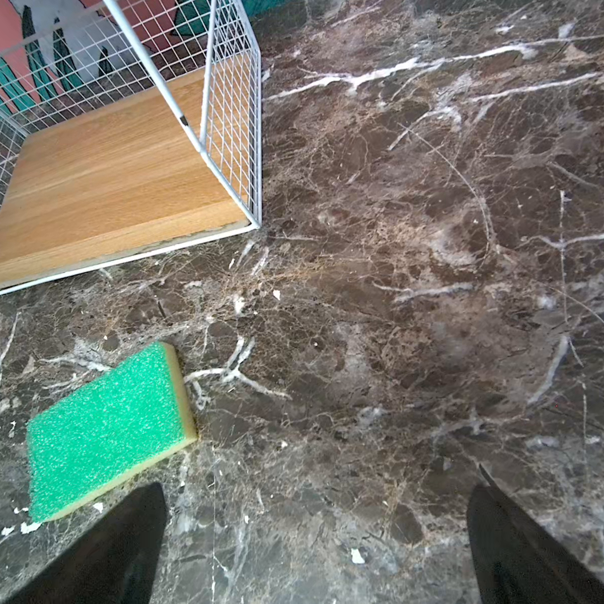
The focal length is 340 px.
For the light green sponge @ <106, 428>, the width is 0.07 meters.
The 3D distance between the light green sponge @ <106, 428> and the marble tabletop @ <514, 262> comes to 0.28 meters.
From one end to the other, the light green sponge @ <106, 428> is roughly 0.12 meters.
